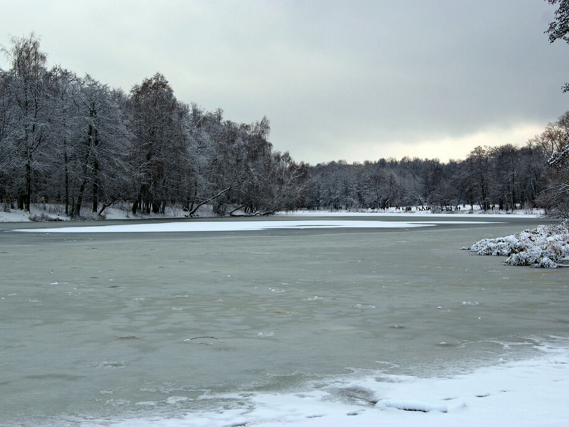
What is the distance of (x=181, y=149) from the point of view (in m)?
56.5

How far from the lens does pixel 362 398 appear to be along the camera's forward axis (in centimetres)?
370

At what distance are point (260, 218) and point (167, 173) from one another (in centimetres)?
1104

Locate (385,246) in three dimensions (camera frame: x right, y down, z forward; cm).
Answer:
(365, 120, 1866)

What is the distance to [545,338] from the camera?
5555mm

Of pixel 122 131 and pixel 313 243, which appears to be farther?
pixel 122 131

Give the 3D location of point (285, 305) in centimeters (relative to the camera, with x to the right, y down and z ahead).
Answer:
(1, 133, 746)

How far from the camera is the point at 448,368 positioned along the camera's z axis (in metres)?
4.42

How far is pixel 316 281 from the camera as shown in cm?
1006

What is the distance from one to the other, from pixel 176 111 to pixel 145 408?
188 feet

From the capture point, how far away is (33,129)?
151 feet

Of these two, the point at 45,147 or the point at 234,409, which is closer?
the point at 234,409

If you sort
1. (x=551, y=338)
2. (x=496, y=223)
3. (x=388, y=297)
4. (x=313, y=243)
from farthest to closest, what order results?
1. (x=496, y=223)
2. (x=313, y=243)
3. (x=388, y=297)
4. (x=551, y=338)

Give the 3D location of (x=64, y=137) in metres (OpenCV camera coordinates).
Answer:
(-20.27, -6.96, 47.34)

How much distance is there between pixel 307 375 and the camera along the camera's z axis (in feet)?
14.0

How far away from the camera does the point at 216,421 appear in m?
3.25

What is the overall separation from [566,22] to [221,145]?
5462 cm

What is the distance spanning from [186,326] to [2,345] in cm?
192

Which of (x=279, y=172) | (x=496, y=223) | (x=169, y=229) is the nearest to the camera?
(x=169, y=229)

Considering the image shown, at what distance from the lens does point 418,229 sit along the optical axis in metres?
32.0

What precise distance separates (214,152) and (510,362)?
63.9 m

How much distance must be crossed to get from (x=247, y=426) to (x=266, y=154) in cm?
6723

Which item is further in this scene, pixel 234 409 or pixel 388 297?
pixel 388 297
